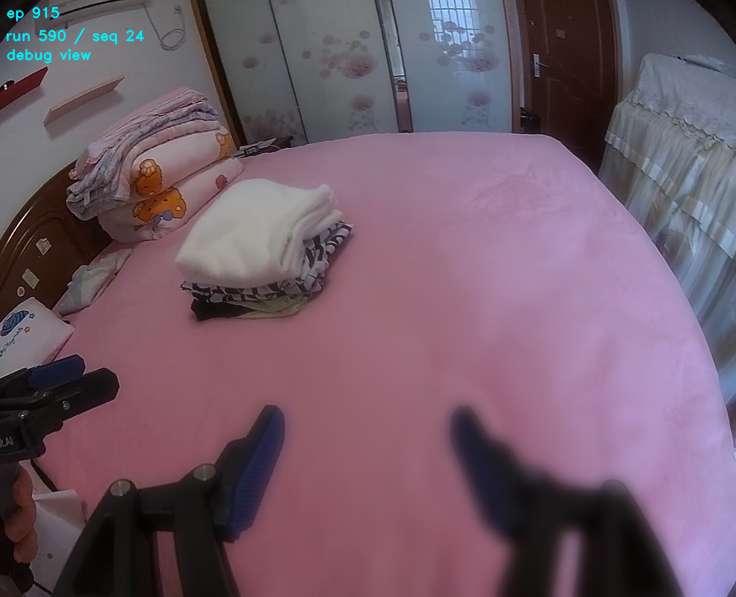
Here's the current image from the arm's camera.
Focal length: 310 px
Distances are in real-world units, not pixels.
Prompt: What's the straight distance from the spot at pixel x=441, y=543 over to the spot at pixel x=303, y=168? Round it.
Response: roughly 128 centimeters

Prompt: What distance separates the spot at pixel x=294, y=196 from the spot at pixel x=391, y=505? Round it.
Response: roughly 63 centimeters

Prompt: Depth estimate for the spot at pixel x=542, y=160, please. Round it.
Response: roughly 93 centimeters

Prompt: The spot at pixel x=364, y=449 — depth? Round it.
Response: roughly 34 centimeters

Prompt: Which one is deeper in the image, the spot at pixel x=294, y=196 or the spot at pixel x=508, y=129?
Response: the spot at pixel x=508, y=129

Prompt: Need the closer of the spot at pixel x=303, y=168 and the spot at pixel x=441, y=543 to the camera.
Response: the spot at pixel x=441, y=543

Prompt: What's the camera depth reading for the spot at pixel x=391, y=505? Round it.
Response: roughly 28 centimeters

